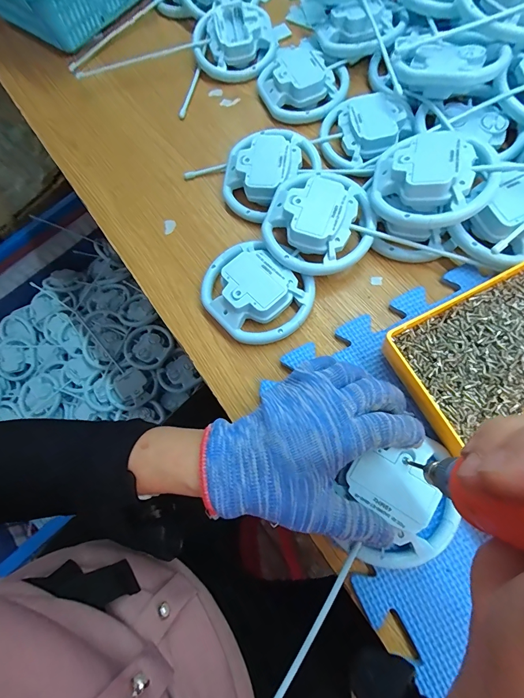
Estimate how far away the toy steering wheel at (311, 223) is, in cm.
32.0
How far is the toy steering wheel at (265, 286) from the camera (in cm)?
31.7
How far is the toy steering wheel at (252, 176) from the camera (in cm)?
35.3
